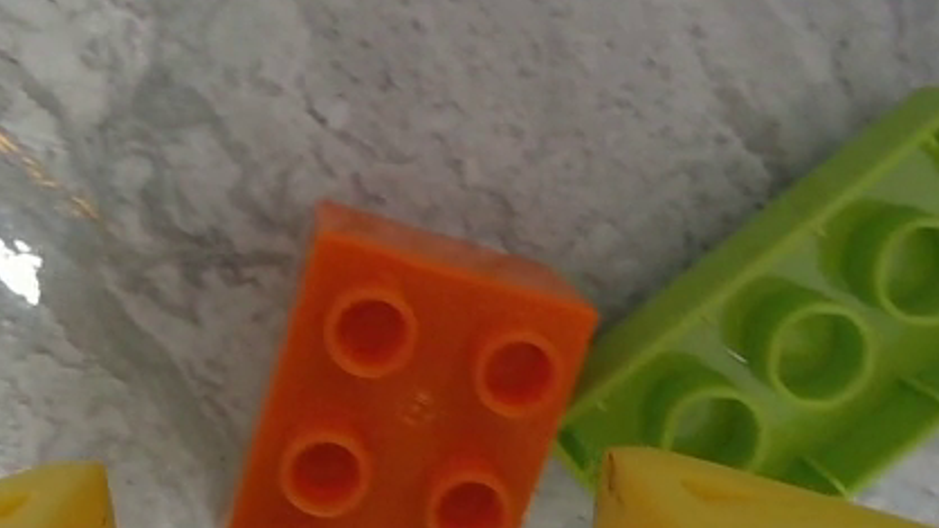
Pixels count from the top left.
<question>Drawing a vertical line through the oblong green brick at (x=825, y=344), how many of the oblong orange brick at (x=409, y=445) and the oblong green brick at (x=825, y=344) lie strictly to its right in the picture: none or one?
A: one B: none</question>
<answer>B: none</answer>
<question>In a horizontally flipped print of this photo, which half, left or right, should you tell a friend to check for the oblong green brick at (x=825, y=344)?
A: right B: left</question>
<answer>B: left</answer>
